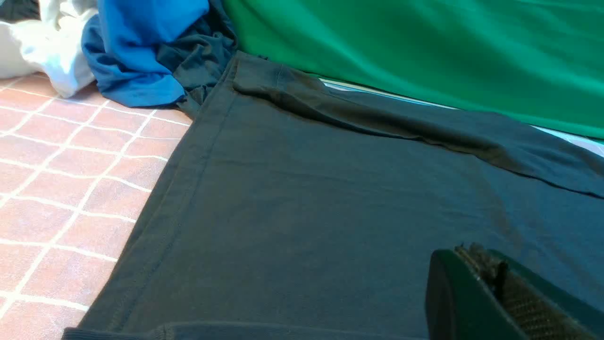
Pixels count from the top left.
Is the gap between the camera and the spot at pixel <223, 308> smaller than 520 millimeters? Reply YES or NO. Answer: YES
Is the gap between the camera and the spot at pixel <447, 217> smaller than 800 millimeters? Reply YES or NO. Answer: YES
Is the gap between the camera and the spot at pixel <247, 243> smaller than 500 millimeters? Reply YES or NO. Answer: YES
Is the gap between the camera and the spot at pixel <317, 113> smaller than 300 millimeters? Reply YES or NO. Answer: NO
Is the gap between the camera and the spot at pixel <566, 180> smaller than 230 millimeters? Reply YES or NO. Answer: NO
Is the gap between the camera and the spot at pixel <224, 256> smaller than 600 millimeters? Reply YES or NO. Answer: YES
